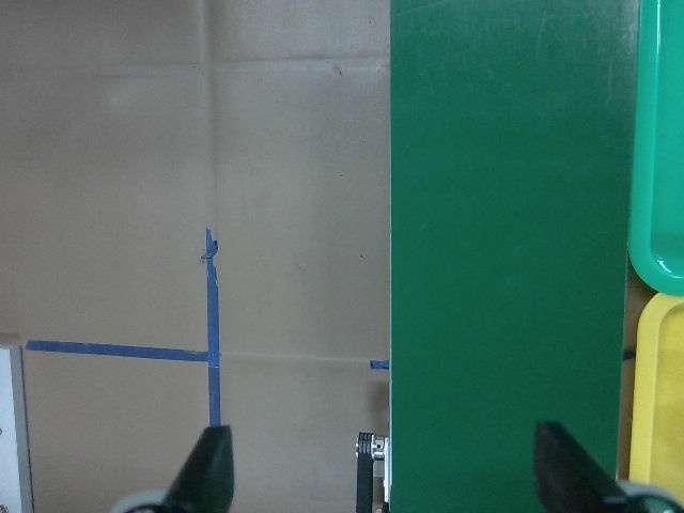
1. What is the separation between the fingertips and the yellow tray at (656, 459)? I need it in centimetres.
roughly 33.7 cm
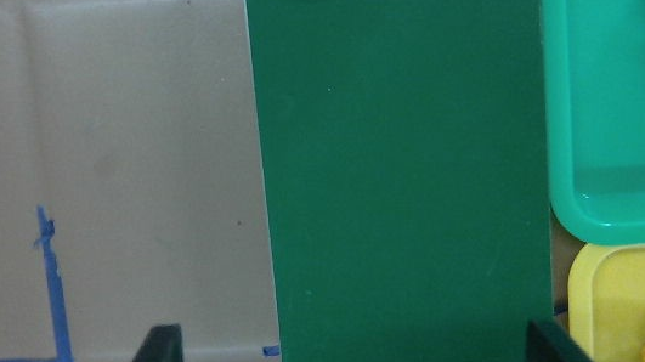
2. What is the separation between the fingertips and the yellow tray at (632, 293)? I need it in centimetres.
roughly 29.2 cm
